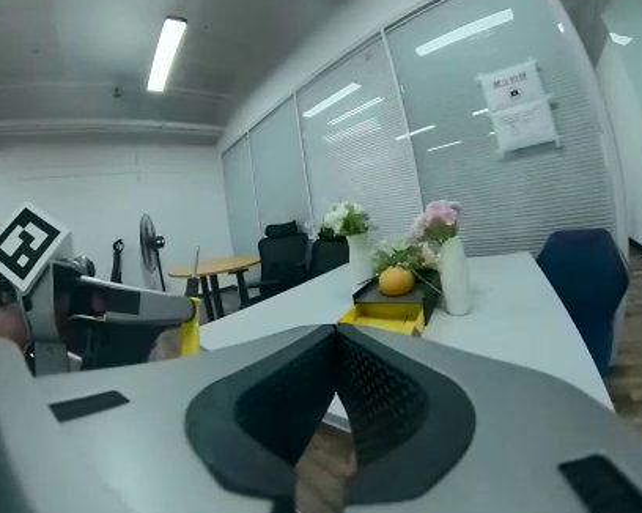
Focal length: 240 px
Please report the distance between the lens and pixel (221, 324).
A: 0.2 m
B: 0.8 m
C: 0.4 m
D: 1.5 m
B

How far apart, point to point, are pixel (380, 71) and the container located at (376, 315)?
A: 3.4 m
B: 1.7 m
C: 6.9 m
B

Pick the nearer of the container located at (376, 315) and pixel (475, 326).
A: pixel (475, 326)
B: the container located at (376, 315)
A

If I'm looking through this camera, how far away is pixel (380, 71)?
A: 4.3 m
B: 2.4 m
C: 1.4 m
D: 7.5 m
C

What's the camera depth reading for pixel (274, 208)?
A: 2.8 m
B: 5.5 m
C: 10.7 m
A

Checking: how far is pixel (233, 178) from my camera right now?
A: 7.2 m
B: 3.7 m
B

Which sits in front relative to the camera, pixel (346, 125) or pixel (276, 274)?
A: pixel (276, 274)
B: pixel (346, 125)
B

